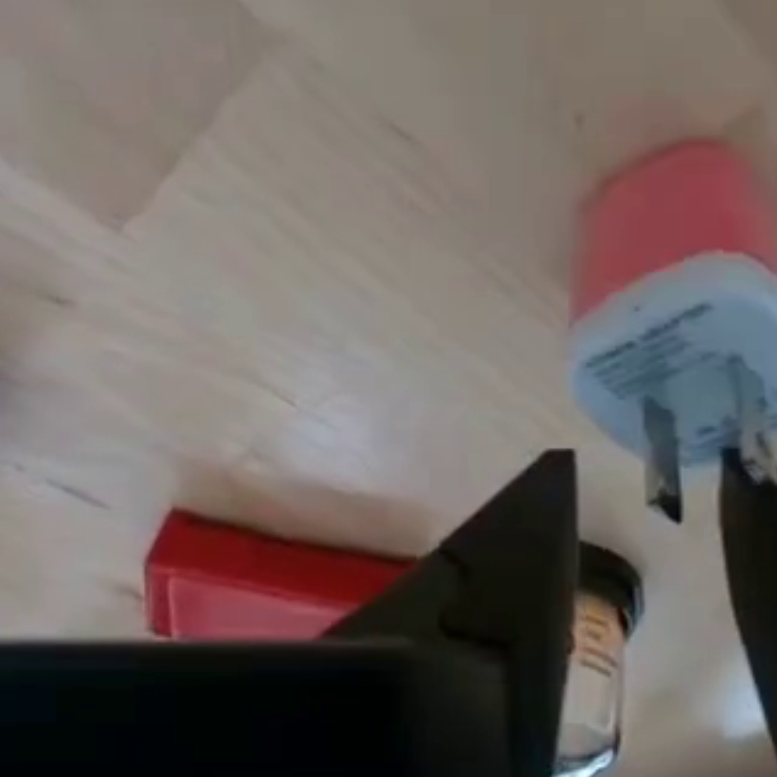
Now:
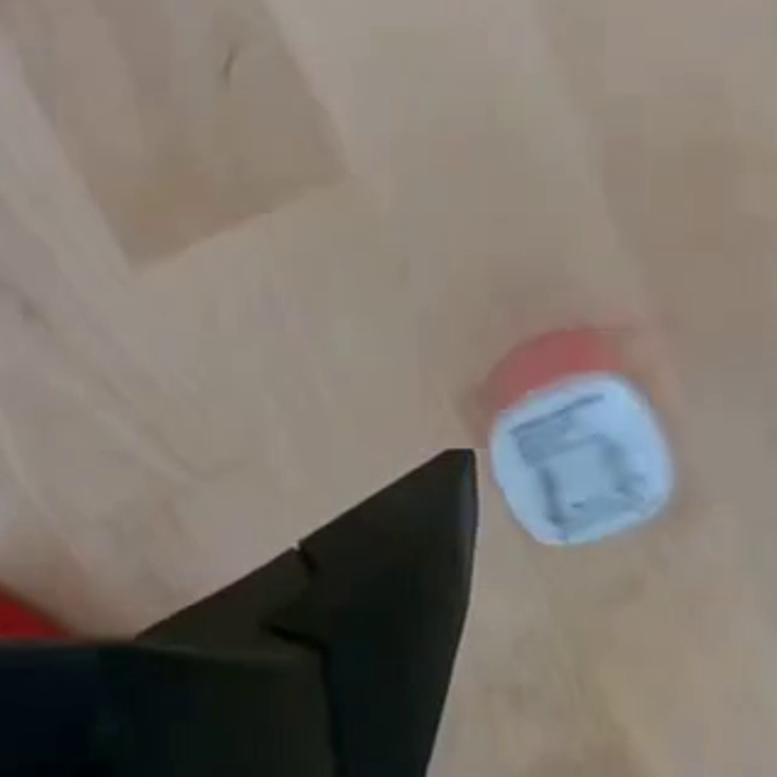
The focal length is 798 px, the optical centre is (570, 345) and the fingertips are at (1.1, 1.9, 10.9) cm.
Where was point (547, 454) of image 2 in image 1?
[645, 383]
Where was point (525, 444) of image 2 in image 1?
[611, 376]
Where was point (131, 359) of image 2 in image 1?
[177, 316]
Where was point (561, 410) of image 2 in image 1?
[652, 330]
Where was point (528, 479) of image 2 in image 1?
[625, 410]
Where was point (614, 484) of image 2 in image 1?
[744, 404]
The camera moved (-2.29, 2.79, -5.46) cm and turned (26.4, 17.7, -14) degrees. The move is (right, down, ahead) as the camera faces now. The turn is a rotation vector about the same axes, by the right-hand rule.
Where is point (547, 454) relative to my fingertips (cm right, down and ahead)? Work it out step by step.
Same point in image 1: (645, 383)
Lens distortion: small
Corrected for the turn = (645, 383) rotated by (-26.4, -17.7, 14) degrees = (321, 782)
Shift in y = 782 - 454 = 328 px
Pixels from centre = 782 - 345 = 437 px
Depth = (focal length * move down - pixels from centre * move ahead) / shift = (798 * 2.79 - 437 * (-5.46)) / 328 = (2226.42 - (-2386.02)) / 328 = 4612.44 / 328 = 14.1 cm
Right of the camera = (x - centre x) * depth / focal length = (547 - 570) * 14.1 / 798 = -0.4 cm
Down from the camera = (y - centre y) * depth / focal length = (454 - 345) * 14.1 / 798 = 1.9 cm
Offset = (right, down, depth) - fingertips = (-0.4, 1.9, 14.1) - (1.1, 1.9, 10.9) = (-1.5, 0.0, 3.2) cm
Between the fingers? no
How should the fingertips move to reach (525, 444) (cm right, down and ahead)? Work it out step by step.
Same point in image 1: (611, 376)
Lens distortion: small
Corrected for the turn = (611, 376) rotated by (-26.4, -17.7, 14) degrees = (283, 766)
Shift in y = 766 - 444 = 322 px
Pixels from centre = 766 - 345 = 421 px
Depth = (focal length * move down - pixels from centre * move ahead) / shift = (798 * 2.79 - 421 * (-5.46)) / 322 = (2226.42 - (-2298.66)) / 322 = 4525.08 / 322 = 14.1 cm
Right of the camera = (x - centre x) * depth / focal length = (525 - 570) * 14.1 / 798 = -0.8 cm
Down from the camera = (y - centre y) * depth / focal length = (444 - 345) * 14.1 / 798 = 1.7 cm
Offset = (right, down, depth) - fingertips = (-0.8, 1.7, 14.1) - (1.1, 1.9, 10.9) = (-1.9, -0.2, 3.2) cm
Between the fingers? no
